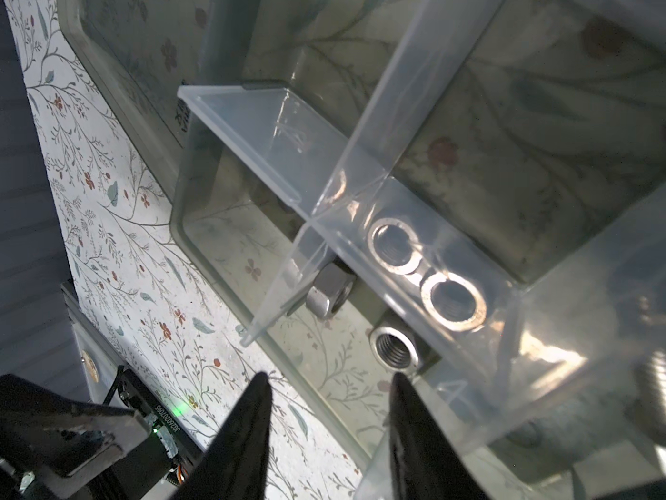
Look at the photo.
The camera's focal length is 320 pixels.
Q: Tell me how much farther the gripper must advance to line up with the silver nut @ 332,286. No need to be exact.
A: Roughly 5 centimetres.
